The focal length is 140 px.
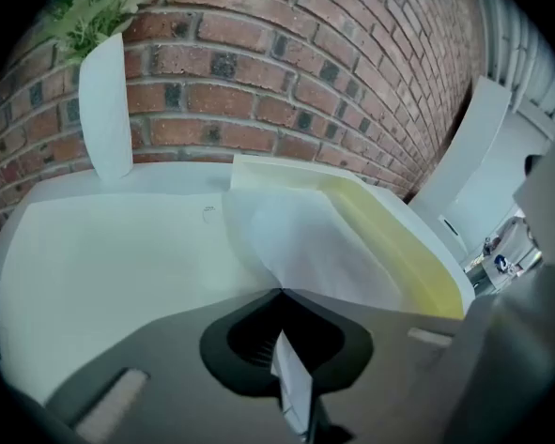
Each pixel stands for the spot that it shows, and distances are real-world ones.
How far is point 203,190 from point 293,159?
22.8 centimetres

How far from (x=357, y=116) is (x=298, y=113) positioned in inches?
7.14

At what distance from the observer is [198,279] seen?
12.1 cm

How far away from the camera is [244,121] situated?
8.87 inches

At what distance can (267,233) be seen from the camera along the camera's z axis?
15.8 cm

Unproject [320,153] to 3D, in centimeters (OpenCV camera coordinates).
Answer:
(11.3, -18.2, 34.2)

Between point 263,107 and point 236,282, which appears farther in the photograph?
point 263,107

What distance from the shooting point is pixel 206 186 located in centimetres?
19.0

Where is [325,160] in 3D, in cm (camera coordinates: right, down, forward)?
(13.2, -17.4, 36.3)

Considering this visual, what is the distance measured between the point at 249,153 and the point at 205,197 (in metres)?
0.153

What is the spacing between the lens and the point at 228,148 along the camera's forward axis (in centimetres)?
25.2

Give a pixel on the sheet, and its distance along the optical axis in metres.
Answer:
(305, 247), 0.157 metres

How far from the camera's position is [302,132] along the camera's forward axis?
28.2cm

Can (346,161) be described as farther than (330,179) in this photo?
Yes

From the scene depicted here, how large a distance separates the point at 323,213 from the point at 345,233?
0.141 ft

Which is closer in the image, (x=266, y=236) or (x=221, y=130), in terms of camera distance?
(x=266, y=236)

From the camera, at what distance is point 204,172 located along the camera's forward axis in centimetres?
21.8

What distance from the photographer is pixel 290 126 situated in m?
0.262
